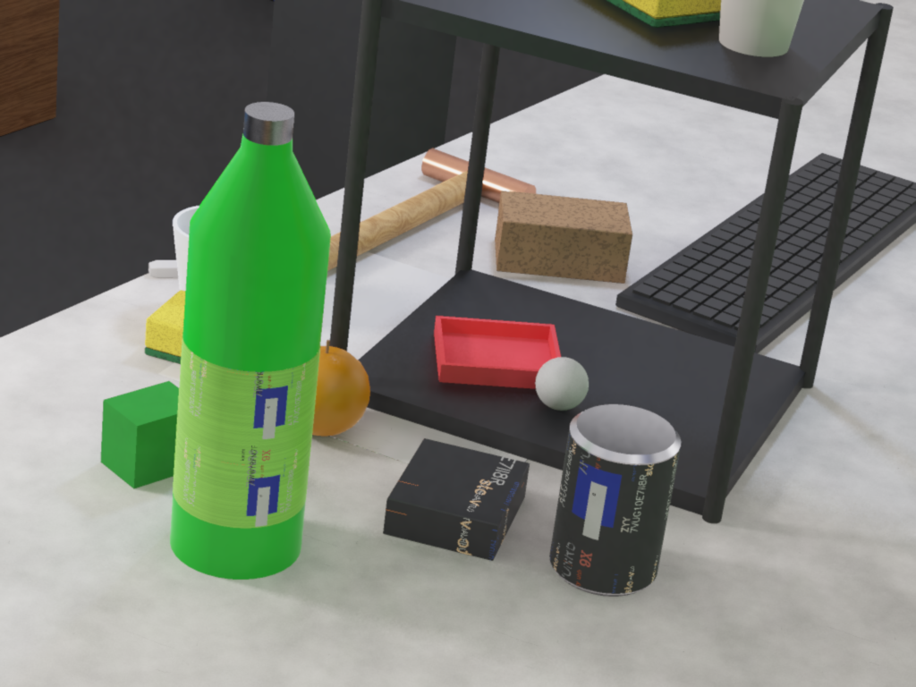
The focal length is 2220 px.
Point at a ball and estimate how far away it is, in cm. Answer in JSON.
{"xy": [562, 384], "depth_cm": 164.6}
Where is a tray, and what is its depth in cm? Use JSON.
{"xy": [493, 351], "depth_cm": 173.7}
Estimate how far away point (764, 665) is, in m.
1.431
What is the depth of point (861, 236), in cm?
202.1
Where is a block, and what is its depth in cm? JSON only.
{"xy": [140, 434], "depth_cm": 151.6}
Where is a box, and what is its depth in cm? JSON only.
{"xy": [456, 499], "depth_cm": 151.3}
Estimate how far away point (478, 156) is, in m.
1.819
